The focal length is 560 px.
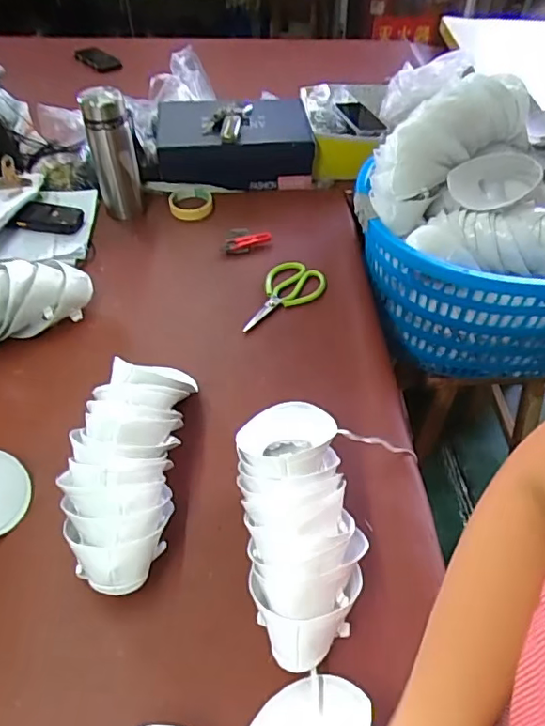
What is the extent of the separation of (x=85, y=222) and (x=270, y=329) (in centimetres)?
45.3

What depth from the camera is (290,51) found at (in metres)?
1.69

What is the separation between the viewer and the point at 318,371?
2.858ft

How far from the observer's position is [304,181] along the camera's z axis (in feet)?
3.95

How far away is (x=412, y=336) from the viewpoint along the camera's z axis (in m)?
1.03

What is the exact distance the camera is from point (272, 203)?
3.771 ft

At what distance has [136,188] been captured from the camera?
1091mm

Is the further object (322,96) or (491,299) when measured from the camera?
(322,96)

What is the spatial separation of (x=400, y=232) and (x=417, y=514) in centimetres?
47.1

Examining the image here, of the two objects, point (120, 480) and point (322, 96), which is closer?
point (120, 480)

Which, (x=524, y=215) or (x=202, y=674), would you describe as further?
(x=524, y=215)

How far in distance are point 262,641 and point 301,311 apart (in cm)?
52.6

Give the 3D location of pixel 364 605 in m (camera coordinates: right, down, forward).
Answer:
(0.102, 0.269, 0.598)

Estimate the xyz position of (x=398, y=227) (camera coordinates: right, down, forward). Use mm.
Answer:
(210, -222, 925)

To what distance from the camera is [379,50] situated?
1.77 m

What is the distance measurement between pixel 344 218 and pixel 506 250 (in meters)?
0.33

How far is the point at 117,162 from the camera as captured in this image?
41.27 inches

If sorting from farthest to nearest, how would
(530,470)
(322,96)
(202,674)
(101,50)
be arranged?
1. (101,50)
2. (322,96)
3. (202,674)
4. (530,470)

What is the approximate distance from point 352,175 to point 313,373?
553 mm

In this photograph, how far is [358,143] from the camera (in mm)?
1157

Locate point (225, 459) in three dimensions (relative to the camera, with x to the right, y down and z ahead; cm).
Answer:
(-6.2, 13.1, 74.3)

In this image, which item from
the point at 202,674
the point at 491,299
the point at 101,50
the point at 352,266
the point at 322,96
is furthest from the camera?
the point at 101,50

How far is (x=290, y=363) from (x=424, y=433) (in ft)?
1.62
